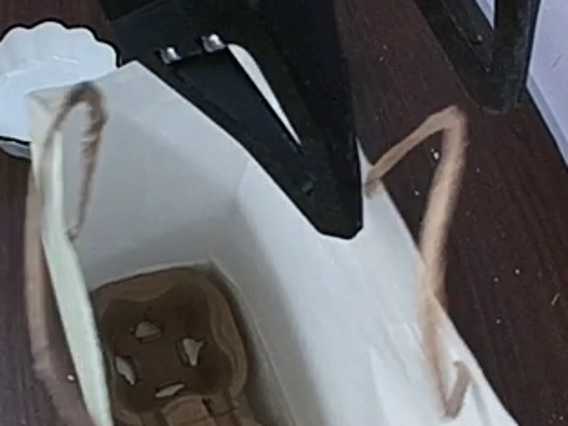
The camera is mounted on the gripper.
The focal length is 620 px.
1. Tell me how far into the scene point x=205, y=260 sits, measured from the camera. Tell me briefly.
43.2cm or so.
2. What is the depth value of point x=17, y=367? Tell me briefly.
Looks like 41.0cm.
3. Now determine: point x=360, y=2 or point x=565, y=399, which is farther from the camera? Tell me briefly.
Point x=360, y=2 is further away.
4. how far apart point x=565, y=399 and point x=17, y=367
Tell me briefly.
46.9cm
